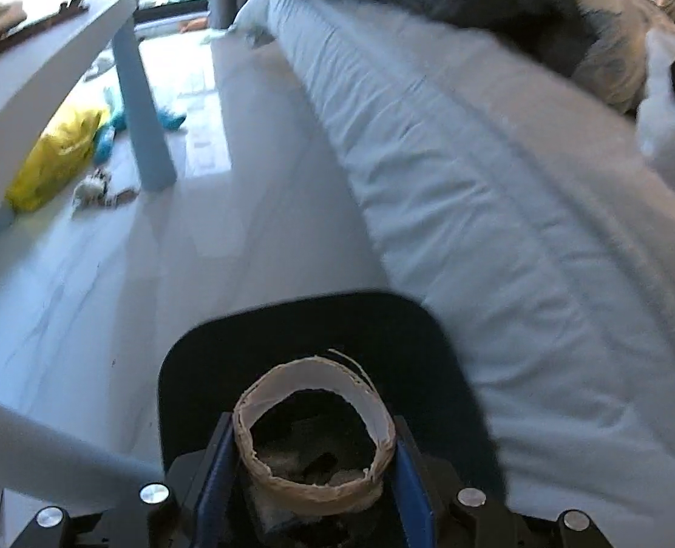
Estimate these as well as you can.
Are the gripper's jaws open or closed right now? The jaws are partly open, with something held between them.
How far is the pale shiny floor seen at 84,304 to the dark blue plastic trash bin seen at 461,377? Around 62.7 cm
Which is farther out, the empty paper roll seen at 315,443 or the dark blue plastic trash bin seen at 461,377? The empty paper roll
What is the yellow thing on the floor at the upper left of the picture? It looks like a crumpled yellow plastic bag.
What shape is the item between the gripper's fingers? A round, hollow ring.
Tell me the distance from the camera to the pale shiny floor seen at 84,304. Around 56.1 cm
